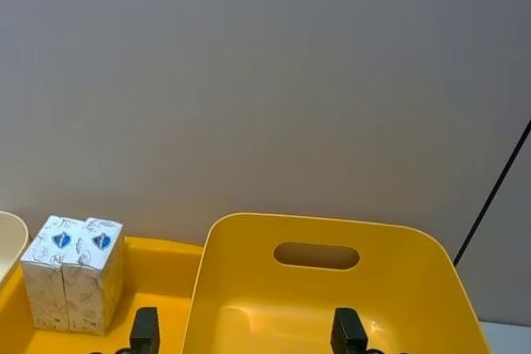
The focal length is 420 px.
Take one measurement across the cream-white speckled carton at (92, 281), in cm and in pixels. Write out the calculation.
Physical size ≈ 11.1 cm
Edge pixels: (92, 218), (92, 333)
Size in pixels = 333 − 218 = 115 px
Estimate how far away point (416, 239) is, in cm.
37.1
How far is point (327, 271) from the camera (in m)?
0.411
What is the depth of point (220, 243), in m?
0.386
